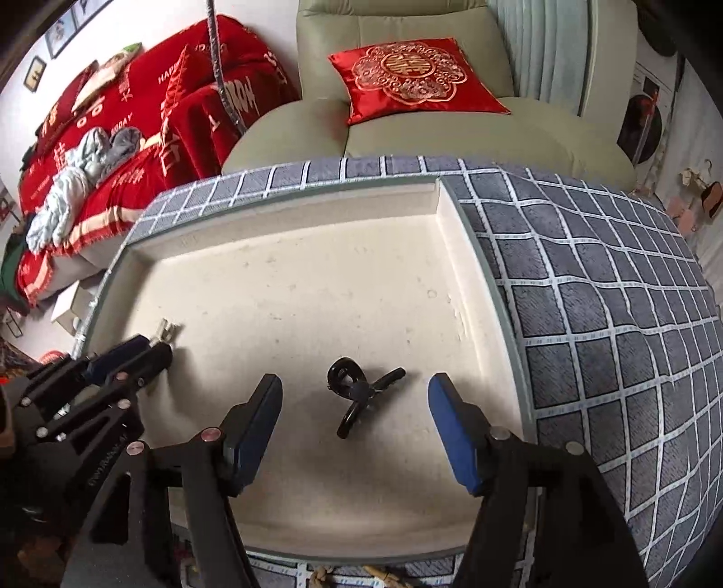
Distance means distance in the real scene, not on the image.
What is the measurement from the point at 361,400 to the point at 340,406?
17mm

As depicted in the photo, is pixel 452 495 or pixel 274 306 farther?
pixel 274 306

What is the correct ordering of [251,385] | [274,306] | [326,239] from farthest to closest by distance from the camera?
[326,239] > [274,306] > [251,385]

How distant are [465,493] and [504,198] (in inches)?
8.74

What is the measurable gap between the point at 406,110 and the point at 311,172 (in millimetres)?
447

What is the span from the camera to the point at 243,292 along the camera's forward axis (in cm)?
18.1

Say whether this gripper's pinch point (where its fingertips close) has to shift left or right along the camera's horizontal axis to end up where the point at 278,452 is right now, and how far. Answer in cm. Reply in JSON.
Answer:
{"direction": "left", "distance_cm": 3.9}

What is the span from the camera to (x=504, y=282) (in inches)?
6.35

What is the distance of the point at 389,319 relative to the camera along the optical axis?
0.157 meters

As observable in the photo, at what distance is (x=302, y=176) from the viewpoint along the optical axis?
10.02 inches

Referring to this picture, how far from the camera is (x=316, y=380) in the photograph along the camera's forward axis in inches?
5.64

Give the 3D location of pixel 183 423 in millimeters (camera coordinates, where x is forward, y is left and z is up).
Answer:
(137, 104, -70)

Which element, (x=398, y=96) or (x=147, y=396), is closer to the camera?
(x=147, y=396)

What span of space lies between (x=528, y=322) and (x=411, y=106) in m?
0.600

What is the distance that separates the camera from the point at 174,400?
5.69 inches

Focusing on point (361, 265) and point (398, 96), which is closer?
point (361, 265)

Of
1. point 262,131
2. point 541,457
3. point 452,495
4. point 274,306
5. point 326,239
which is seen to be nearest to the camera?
point 541,457

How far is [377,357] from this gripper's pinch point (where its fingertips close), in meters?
0.023

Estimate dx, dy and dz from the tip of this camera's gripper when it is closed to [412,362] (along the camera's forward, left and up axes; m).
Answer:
(0.014, -0.030, 0.009)

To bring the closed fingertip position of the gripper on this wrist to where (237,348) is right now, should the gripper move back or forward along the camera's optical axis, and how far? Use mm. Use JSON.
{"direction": "forward", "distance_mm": 30}

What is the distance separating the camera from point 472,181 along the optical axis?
216mm

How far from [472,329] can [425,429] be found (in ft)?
0.199

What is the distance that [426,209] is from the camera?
192 mm

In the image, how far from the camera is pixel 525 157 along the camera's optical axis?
0.395 metres

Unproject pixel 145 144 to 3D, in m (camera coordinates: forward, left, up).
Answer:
(0.856, 0.987, 0.779)

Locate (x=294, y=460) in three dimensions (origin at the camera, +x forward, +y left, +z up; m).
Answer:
(0.122, 0.030, -0.075)

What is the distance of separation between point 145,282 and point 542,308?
0.324m
